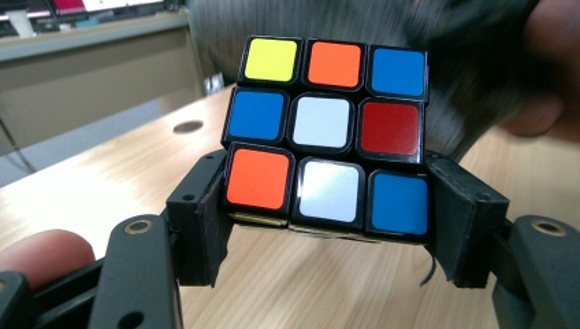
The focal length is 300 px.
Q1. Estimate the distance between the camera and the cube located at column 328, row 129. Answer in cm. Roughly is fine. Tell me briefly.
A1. Approximately 9 cm.

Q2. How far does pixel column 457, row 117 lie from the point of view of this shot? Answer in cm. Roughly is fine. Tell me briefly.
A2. Depth: 15 cm.

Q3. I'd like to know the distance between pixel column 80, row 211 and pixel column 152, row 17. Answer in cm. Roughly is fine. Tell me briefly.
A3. roughly 165 cm

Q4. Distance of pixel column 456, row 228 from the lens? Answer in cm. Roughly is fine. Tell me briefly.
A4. Its depth is about 8 cm.

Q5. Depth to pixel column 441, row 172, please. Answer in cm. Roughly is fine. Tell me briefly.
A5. 9 cm or so.

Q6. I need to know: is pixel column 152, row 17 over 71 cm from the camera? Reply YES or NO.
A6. YES.

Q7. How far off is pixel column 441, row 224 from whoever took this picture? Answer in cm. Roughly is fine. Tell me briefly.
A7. Approximately 8 cm.

